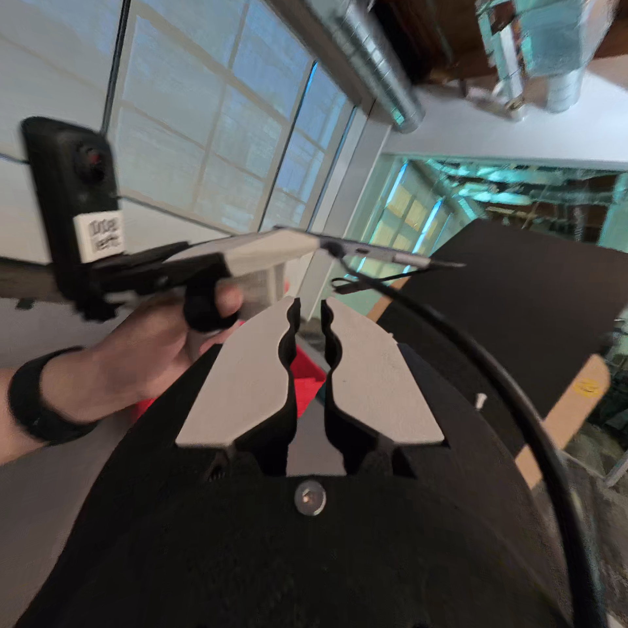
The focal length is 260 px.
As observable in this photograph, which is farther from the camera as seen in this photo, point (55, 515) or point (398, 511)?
point (55, 515)

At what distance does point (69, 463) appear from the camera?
0.968 ft

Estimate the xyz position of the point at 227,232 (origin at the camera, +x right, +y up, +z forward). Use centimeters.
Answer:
(-99.1, 93.1, 301.9)

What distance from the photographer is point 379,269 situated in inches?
177.57

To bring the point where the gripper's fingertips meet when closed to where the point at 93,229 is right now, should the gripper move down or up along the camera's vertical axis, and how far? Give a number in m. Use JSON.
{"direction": "up", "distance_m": 0.049}

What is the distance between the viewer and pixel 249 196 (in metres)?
3.015

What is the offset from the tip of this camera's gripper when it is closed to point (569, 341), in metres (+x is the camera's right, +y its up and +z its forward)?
(0.365, -0.046, 0.229)

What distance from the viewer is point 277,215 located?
10.932 feet

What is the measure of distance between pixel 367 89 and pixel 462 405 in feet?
13.987

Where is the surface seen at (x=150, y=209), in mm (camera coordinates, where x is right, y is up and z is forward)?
(-1515, 966, 2444)

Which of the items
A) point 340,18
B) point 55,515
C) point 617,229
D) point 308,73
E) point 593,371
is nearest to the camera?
point 55,515

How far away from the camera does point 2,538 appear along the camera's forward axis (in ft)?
0.736

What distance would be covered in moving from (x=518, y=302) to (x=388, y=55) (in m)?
3.078

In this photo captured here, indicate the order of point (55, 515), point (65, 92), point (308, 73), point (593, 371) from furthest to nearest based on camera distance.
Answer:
point (308, 73) → point (65, 92) → point (593, 371) → point (55, 515)

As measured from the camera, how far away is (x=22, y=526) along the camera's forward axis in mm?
235

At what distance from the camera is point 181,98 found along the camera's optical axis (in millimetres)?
2286

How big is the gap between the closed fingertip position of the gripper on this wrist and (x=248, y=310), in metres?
0.053

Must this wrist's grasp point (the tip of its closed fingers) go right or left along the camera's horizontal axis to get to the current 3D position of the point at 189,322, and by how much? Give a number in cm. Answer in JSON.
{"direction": "left", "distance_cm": 7.4}

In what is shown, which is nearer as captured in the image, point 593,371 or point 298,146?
point 593,371

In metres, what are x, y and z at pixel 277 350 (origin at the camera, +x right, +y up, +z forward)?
(-0.013, -0.013, 0.092)

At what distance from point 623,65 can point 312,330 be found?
135.41 inches

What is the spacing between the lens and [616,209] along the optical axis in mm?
3227

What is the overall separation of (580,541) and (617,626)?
666 millimetres

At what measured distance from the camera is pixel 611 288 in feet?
1.305

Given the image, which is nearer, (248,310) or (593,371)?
(248,310)

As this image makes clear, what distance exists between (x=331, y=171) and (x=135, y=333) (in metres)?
3.794

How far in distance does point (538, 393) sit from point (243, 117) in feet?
10.628
